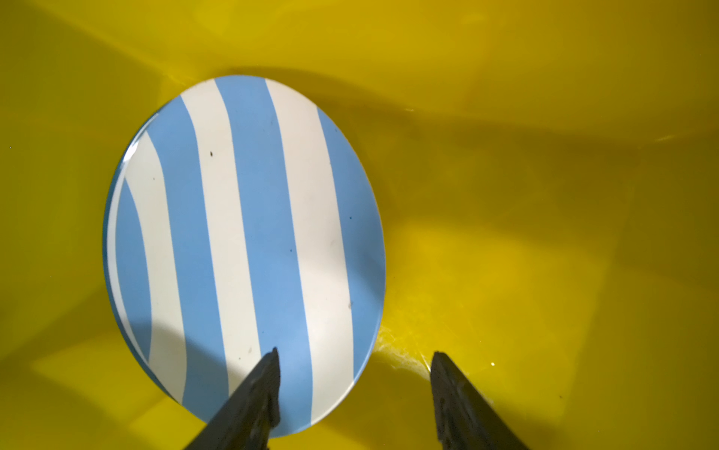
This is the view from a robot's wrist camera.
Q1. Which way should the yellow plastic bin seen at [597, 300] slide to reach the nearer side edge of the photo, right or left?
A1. right

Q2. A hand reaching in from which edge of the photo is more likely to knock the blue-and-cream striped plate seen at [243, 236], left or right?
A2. left

